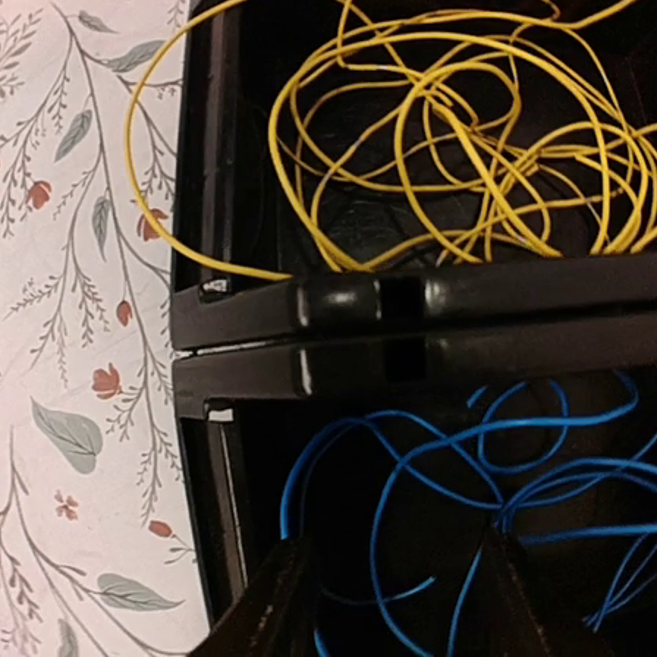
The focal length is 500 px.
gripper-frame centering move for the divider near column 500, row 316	Right 1.7 cm, up 5.0 cm.
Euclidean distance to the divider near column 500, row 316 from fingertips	5.4 cm.
